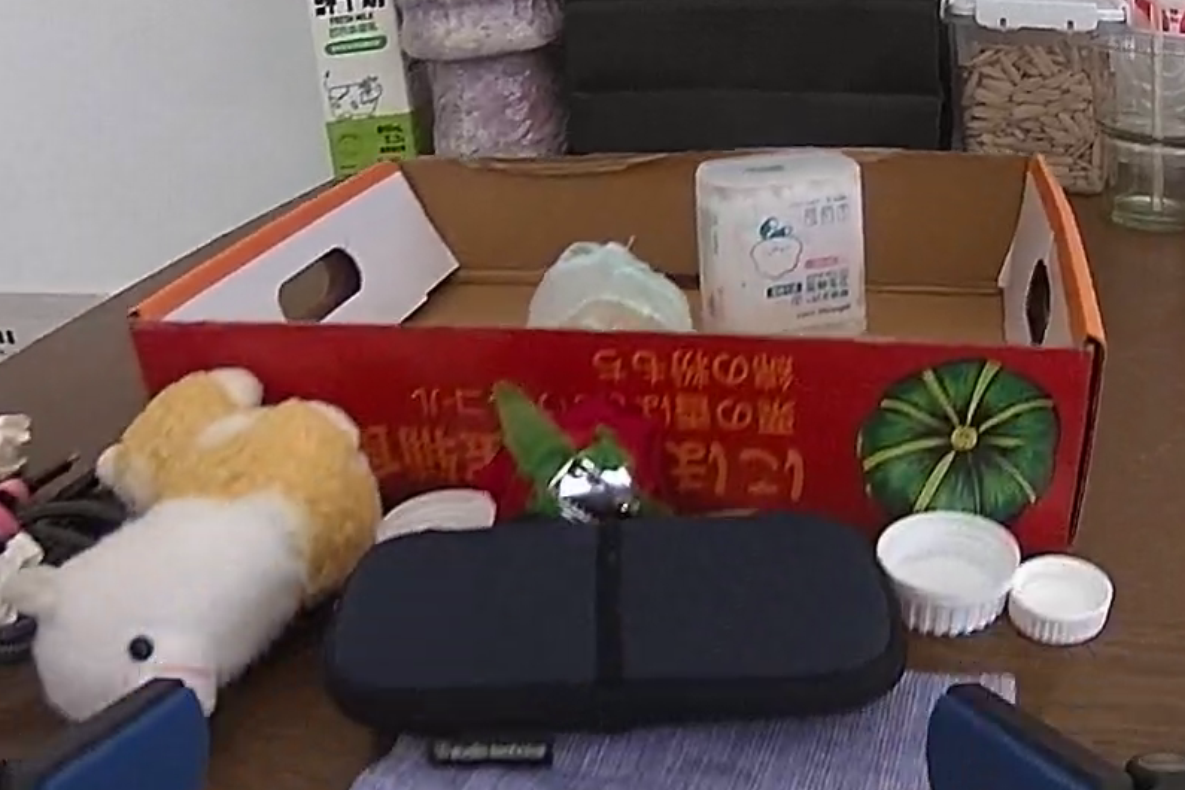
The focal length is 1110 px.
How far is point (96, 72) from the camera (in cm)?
104.0
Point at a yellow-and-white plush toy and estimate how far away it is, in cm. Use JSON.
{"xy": [212, 546], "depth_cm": 28.8}
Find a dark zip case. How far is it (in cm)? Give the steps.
Pixel: (614, 620)
Edge pixels: (328, 630), (895, 616)
Span in the image = sqrt((895 - 328)^2 + (630 - 616)^2) = 567 px
Physical span: about 13.9 cm
Depth = focal length * physical span / span in the image = 1110 * 13.9 / 567 = 27.2 cm
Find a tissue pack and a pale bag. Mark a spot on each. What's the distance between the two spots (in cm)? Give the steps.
Tissue pack: pixel (781, 243), depth: about 41.9 cm
Pale bag: pixel (610, 288), depth: about 40.9 cm
Gap across the image: about 6.9 cm
Depth gap = 41.9 - 40.9 = 1.0 cm
Total distance = sqrt(gap across the image^2 + depth gap^2) = sqrt(6.9^2 + 1.0^2) = 7.0 cm
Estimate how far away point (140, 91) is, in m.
1.03
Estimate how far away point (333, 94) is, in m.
0.83
